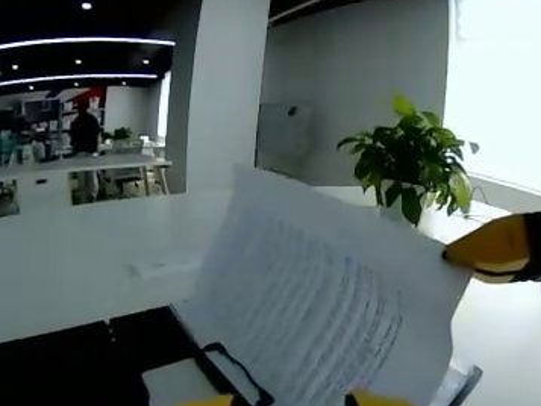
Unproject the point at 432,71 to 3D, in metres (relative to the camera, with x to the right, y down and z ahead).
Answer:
(1.348, -1.182, 2.338)

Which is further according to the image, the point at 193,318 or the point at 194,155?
the point at 194,155

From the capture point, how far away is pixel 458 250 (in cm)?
14.5

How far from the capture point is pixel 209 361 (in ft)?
0.897

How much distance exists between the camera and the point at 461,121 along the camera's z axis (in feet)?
7.223

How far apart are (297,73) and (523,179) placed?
9.008 ft

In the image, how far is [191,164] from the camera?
2.833 metres

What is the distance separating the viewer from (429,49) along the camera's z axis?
2.334 m

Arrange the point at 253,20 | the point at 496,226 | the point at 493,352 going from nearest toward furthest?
the point at 496,226 → the point at 493,352 → the point at 253,20

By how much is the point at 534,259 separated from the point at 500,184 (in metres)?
2.367

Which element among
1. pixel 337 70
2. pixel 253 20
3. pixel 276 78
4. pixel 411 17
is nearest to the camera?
pixel 411 17

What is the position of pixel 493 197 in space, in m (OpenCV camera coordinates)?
(1.628, -0.098, 1.947)

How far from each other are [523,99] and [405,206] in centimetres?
197.6

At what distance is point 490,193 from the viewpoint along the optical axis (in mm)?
1966

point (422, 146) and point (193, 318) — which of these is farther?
point (422, 146)

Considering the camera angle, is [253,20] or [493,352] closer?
[493,352]

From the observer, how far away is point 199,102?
2.742 meters

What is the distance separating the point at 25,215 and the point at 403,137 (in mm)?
1140

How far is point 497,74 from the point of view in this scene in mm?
1895

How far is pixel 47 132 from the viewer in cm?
391.5

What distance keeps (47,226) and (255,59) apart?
9.005 ft

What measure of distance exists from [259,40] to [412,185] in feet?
8.920

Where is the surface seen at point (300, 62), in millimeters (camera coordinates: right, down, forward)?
(336, -1717, 3617)
